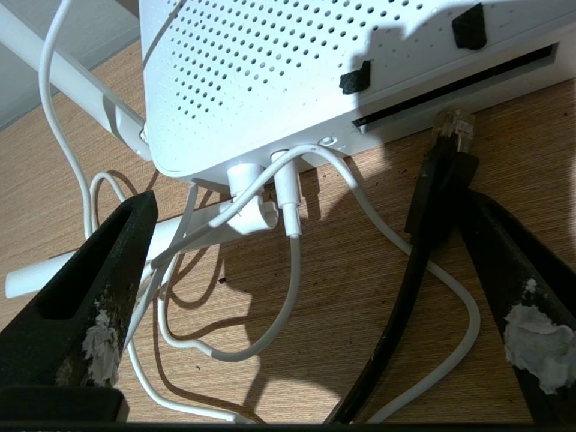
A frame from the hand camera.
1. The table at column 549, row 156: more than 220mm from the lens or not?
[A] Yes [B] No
[B] No
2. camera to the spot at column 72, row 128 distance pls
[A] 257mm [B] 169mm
[A] 257mm
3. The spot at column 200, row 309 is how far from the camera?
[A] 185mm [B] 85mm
[A] 185mm
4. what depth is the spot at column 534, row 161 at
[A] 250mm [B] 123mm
[B] 123mm
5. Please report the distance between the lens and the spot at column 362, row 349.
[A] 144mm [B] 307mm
[A] 144mm
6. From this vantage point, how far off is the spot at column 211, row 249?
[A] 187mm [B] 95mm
[A] 187mm
